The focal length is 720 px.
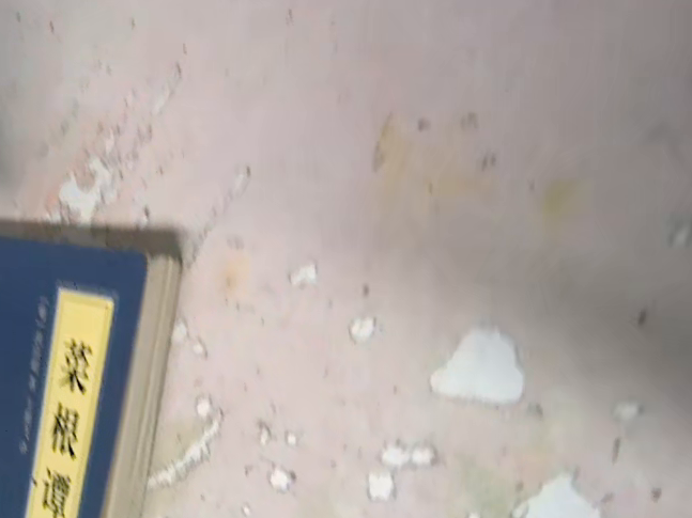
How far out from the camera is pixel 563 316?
7.63 inches

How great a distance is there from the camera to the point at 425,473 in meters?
0.200

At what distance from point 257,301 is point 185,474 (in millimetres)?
59

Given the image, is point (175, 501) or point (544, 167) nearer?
point (544, 167)

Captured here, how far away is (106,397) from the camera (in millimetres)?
231

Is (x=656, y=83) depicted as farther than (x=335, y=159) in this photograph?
No

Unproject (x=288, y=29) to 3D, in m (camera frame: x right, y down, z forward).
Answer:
(-0.020, -0.063, 0.237)

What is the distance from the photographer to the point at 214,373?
0.232 m

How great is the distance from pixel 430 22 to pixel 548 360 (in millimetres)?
87

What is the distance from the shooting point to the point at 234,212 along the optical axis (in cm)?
23.7

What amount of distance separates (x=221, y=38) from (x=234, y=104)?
0.021 metres

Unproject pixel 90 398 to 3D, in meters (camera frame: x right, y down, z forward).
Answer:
(-0.085, 0.043, 0.234)

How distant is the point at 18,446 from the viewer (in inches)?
9.86

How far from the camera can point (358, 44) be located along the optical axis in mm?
227

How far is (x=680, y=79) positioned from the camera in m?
0.193

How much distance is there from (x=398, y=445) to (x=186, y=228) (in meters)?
0.096

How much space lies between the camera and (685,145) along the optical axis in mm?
190

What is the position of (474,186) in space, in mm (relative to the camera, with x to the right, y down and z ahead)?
(28, -15, 207)

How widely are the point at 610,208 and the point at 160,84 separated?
0.141 meters

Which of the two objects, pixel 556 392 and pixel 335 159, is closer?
pixel 556 392

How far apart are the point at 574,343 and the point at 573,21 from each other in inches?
2.71
